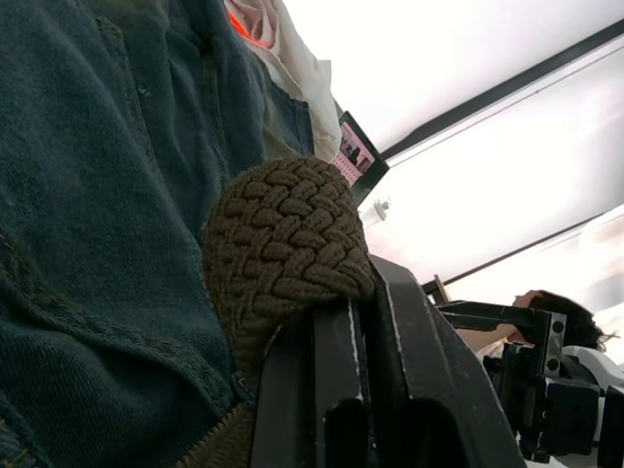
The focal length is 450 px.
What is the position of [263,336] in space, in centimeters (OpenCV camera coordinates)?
(-0.8, 1.7, 7.4)

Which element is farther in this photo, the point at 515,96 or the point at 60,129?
the point at 515,96

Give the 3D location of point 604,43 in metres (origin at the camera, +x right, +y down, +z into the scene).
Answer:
(0.810, -0.528, 1.210)

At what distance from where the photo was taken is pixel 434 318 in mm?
71

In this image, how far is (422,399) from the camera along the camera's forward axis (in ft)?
0.191

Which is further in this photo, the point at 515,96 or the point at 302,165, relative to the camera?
the point at 515,96

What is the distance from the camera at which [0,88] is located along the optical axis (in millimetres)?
137

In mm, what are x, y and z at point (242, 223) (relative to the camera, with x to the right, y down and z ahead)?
(-13, -2, 81)

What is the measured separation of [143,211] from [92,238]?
1.17 inches

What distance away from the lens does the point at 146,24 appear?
256 mm

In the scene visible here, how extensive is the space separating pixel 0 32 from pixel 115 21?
9.1 cm

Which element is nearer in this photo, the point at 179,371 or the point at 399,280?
the point at 399,280

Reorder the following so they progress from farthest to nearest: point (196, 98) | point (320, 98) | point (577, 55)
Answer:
point (577, 55) > point (320, 98) > point (196, 98)

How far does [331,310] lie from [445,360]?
1.9 centimetres

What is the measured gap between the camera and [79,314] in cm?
13.1

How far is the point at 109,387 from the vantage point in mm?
120

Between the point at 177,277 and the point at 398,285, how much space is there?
0.119m

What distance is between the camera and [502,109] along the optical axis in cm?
132.7

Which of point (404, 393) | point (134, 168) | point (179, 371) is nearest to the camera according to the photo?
point (404, 393)

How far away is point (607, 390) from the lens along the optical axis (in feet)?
0.723

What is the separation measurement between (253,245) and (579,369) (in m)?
0.232

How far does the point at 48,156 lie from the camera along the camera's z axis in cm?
14.3
